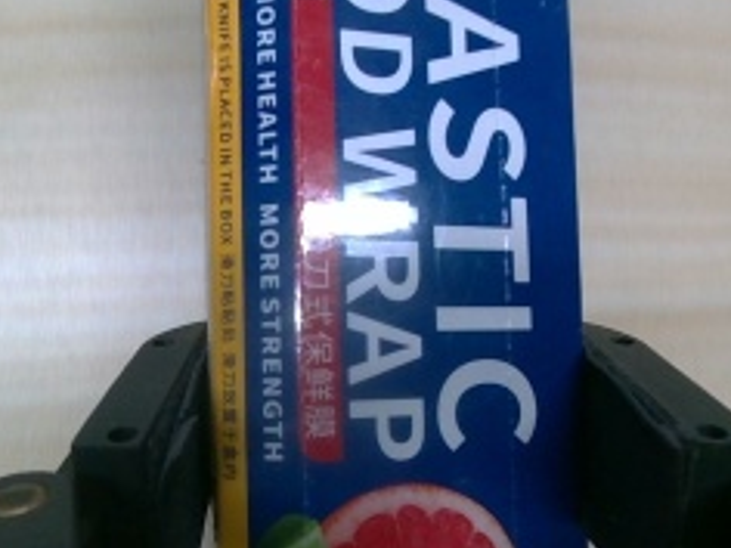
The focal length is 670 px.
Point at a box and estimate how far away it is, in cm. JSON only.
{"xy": [398, 335], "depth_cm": 8.4}
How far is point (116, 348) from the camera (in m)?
0.132
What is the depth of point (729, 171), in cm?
15.5
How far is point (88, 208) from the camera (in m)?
0.132
